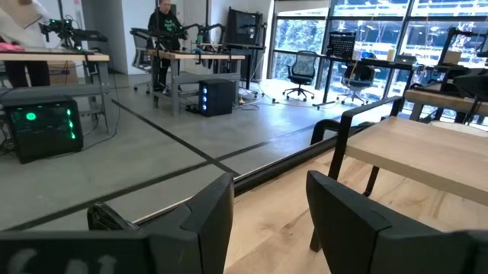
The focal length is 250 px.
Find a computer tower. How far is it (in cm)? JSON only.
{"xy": [217, 90], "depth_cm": 336.1}
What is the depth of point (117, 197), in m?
1.687
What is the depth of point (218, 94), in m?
3.396
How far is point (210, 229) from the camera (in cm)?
6.7
